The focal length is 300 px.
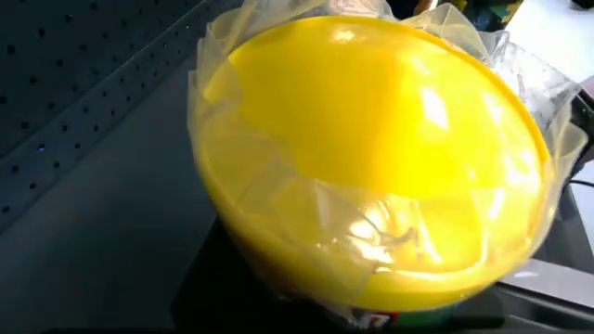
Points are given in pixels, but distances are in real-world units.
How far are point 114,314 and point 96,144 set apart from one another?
17.4 cm

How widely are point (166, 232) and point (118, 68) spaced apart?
173 mm

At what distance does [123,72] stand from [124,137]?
6.6 cm

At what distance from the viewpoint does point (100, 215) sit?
0.26 meters

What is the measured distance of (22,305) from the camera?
0.707 feet

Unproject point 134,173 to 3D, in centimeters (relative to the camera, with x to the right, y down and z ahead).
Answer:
(-15.7, 0.0, 29.1)

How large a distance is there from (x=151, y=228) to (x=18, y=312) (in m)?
0.10

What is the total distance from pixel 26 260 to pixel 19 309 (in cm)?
3.6

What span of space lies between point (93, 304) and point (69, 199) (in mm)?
101

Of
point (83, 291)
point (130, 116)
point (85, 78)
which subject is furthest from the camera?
point (130, 116)

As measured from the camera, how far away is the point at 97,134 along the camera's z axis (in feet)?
0.98

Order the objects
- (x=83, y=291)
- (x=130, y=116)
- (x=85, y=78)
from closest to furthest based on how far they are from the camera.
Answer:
(x=83, y=291) < (x=85, y=78) < (x=130, y=116)

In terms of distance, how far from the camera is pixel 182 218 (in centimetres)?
27.0

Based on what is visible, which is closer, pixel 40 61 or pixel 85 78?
pixel 40 61

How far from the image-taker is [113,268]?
0.778 ft

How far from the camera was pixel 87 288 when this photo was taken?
227 mm

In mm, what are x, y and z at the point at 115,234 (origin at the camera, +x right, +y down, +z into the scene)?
(-152, 51, 253)

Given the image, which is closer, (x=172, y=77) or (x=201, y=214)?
(x=201, y=214)

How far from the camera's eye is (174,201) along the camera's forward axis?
0.28 metres

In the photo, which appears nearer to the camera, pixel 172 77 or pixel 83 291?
pixel 83 291

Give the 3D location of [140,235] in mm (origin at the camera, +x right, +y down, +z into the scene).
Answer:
(-132, 52, 256)

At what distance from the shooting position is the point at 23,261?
0.23m

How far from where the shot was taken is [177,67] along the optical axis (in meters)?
0.39
